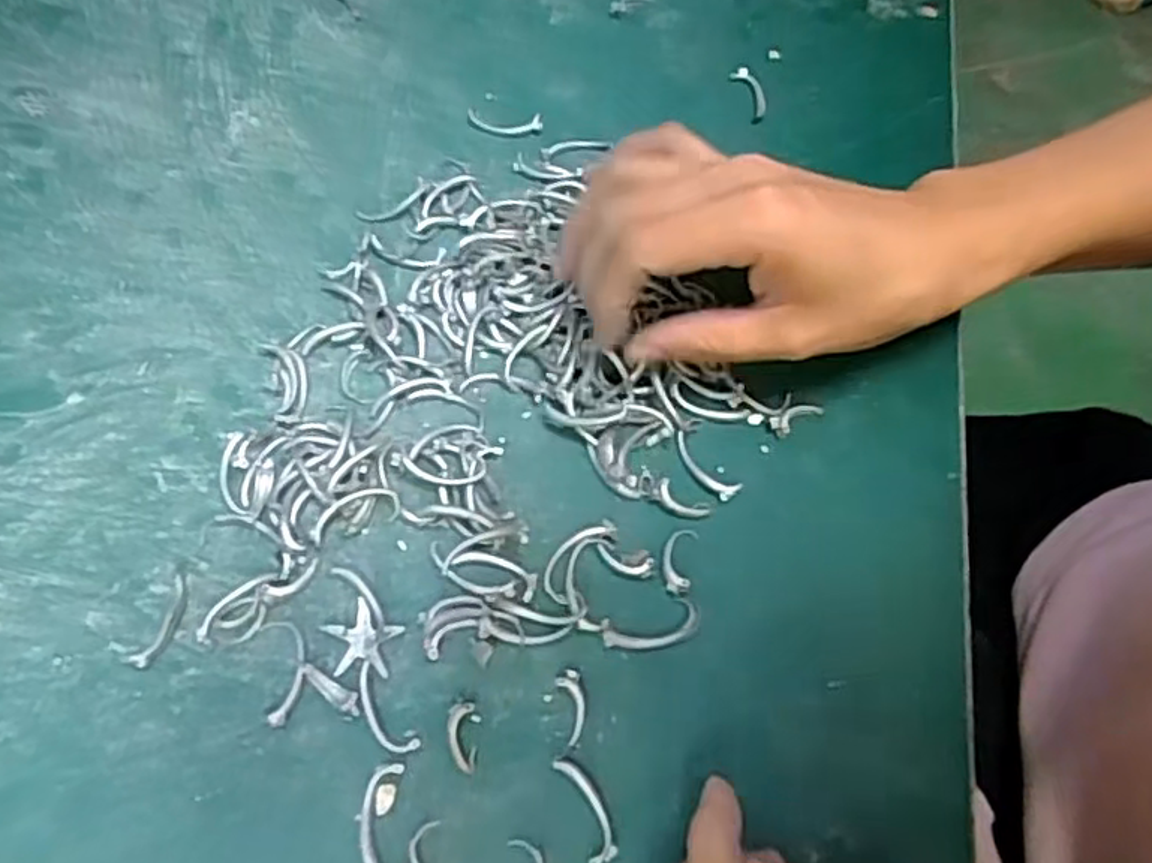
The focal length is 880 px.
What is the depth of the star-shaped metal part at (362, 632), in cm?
27.4
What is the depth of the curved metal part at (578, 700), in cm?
26.8
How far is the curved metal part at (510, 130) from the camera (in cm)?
37.8
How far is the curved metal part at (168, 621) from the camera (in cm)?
27.6
